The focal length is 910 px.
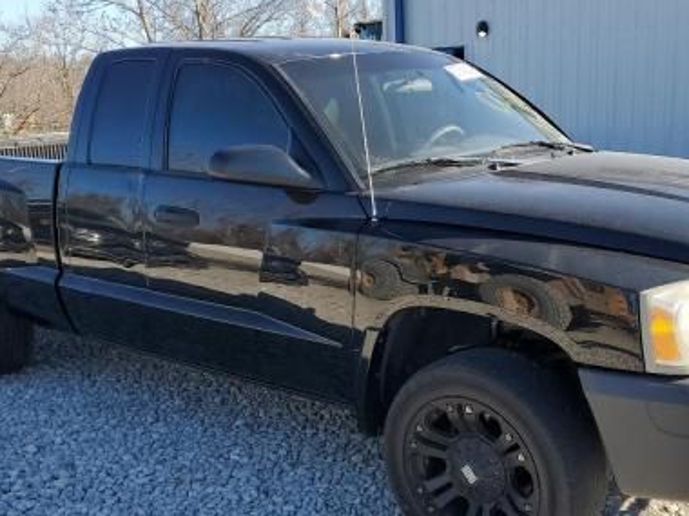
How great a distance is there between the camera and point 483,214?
3119 mm

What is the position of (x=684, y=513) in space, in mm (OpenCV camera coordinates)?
(1347, 1011, 3503)

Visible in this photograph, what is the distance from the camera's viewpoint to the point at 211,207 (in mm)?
3922

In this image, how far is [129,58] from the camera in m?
4.58

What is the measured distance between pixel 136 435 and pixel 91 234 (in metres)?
1.02

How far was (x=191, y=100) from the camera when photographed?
423 cm

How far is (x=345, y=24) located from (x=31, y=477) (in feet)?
119

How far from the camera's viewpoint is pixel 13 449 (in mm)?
4398

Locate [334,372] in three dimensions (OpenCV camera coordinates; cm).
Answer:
(-4, 45, 358)

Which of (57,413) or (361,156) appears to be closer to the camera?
(361,156)

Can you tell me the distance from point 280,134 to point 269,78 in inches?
9.9

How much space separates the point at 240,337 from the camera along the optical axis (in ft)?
12.8

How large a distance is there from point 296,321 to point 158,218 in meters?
0.91

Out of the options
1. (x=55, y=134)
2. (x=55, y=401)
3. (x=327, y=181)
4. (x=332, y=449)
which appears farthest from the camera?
(x=55, y=134)

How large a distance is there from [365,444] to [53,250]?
193 centimetres

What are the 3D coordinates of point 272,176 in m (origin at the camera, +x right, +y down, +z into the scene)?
(-0.28, -0.31, 3.55)

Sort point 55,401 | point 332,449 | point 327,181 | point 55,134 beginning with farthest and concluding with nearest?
point 55,134 → point 55,401 → point 332,449 → point 327,181

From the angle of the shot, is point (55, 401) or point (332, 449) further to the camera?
point (55, 401)

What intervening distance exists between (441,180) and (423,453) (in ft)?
3.46

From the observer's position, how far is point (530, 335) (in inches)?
126

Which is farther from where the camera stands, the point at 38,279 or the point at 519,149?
the point at 38,279

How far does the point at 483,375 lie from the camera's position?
2989 millimetres

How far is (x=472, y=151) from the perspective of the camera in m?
3.94
